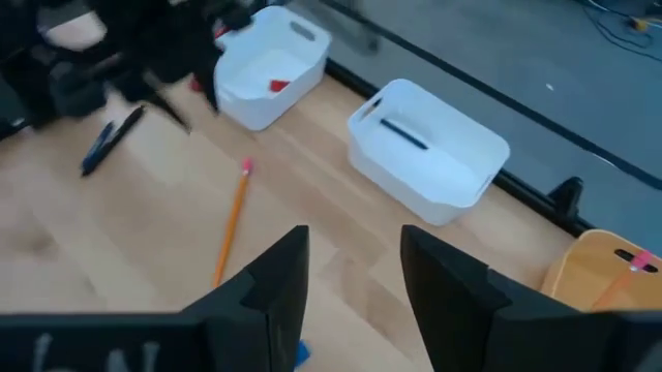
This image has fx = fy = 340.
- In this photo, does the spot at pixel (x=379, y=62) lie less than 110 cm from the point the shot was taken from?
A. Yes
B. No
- B
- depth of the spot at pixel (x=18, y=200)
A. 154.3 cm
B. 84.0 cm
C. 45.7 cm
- C
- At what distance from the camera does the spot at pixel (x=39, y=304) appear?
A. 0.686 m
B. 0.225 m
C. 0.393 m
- C
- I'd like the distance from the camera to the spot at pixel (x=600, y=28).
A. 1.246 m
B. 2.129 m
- B
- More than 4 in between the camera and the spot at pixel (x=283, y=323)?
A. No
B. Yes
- A
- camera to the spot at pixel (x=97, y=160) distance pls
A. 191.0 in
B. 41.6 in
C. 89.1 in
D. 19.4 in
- D
